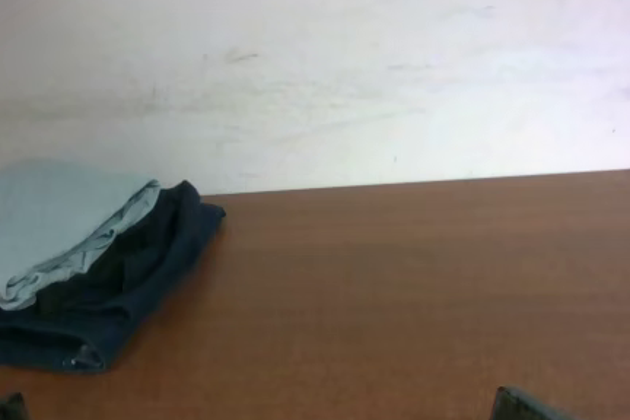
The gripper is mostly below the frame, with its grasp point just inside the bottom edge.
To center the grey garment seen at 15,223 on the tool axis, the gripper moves 228 mm to the left and 99 mm down.
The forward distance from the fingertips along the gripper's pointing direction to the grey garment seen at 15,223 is 327 mm.
